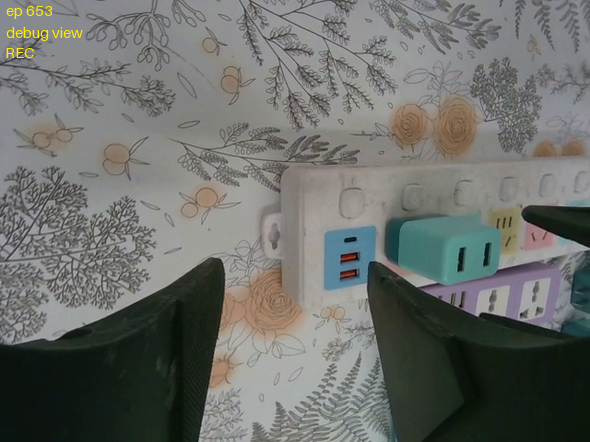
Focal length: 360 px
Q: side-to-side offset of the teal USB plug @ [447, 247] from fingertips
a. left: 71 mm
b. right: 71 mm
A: b
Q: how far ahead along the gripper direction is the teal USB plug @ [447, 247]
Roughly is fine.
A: 18 mm
